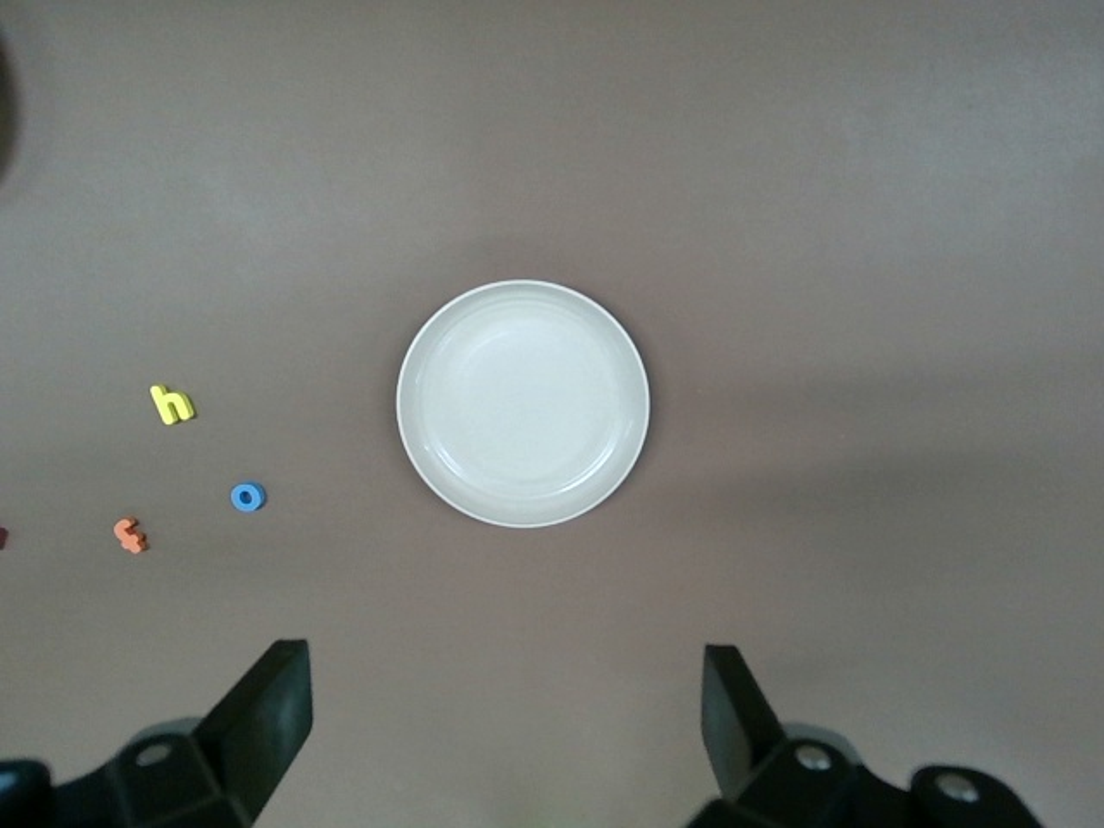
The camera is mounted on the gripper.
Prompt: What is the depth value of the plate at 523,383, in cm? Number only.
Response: 53.9

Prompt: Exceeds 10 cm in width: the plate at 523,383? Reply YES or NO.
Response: YES.

